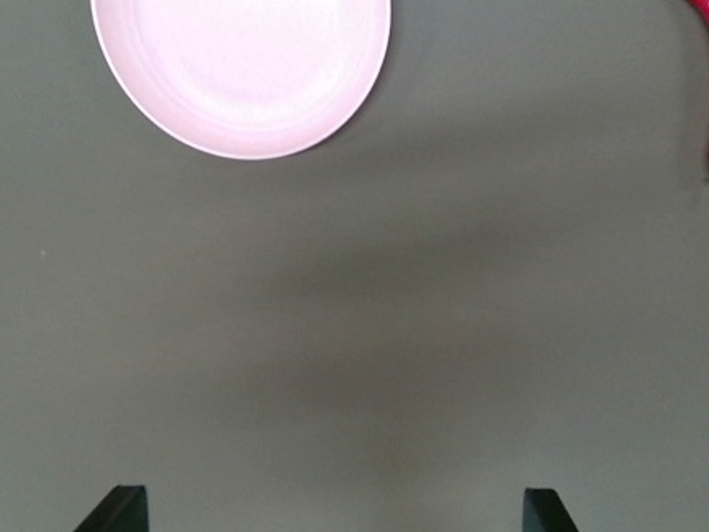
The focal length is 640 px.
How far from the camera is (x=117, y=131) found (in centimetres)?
47.1

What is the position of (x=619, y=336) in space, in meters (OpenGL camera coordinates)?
(0.217, -0.058, -0.510)

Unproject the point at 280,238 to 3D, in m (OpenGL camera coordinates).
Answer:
(-0.056, 0.022, -0.494)

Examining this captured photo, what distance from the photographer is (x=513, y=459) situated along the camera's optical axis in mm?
559

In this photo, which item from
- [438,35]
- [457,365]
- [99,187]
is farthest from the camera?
[457,365]

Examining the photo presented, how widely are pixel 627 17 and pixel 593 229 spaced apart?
153 mm

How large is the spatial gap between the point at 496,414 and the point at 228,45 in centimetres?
36.6

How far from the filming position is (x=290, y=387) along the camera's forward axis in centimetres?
54.1

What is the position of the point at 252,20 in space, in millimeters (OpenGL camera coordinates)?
(-69, 169, -437)

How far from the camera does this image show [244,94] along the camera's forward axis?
1.496ft

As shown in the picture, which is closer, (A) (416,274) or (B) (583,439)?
(A) (416,274)

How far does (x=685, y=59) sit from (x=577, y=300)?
0.633 feet

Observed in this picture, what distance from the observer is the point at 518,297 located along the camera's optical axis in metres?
0.503

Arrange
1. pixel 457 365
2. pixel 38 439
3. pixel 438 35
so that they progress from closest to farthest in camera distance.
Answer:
1. pixel 438 35
2. pixel 457 365
3. pixel 38 439

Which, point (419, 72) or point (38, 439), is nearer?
point (419, 72)

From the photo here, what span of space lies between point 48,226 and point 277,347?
0.666ft

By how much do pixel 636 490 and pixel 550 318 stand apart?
0.655 ft

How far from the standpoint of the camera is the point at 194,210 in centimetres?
48.9

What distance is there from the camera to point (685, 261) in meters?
0.485

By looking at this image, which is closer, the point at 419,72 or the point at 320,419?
the point at 419,72

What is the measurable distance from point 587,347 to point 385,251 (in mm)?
186

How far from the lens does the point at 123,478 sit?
59.1cm

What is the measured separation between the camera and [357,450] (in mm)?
564
